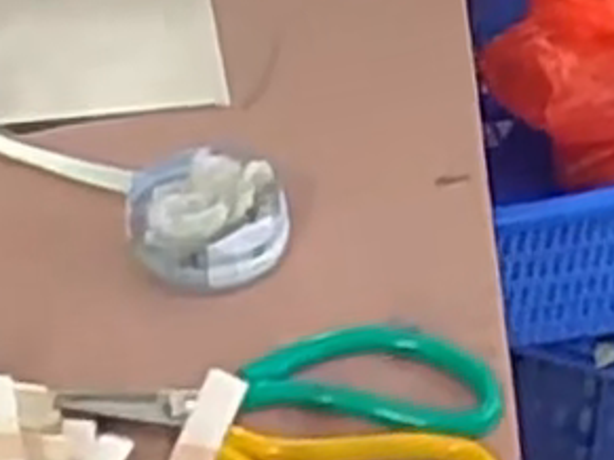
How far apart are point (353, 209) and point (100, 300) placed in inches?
4.96

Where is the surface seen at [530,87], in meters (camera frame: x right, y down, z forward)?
(0.168, -0.108, 1.075)

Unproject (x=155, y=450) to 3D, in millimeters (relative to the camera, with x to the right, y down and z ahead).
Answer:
(-58, 84, 544)

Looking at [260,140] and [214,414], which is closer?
[214,414]

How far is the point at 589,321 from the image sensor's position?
104.1cm

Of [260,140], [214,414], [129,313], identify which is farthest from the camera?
[260,140]

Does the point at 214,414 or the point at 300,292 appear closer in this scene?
the point at 214,414

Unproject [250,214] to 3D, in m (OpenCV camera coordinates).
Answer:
(-0.025, -0.007, 0.611)

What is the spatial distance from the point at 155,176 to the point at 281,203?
61 mm

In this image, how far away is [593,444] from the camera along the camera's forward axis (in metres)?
1.13

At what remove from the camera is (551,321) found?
103.1 centimetres

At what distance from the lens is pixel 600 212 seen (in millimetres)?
944

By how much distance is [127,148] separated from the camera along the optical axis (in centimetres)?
70.6

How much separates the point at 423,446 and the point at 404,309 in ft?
0.28

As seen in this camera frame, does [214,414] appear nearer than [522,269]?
Yes

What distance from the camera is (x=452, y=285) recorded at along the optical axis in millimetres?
618

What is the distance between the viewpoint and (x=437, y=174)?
0.68m

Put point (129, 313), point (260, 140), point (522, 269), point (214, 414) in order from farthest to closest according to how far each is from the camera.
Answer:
point (522, 269), point (260, 140), point (129, 313), point (214, 414)

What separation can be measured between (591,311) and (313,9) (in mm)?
355

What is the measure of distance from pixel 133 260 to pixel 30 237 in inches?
2.03

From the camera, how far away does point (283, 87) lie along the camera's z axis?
2.420 ft

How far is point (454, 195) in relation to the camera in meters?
0.67

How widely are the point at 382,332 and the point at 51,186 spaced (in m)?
0.19
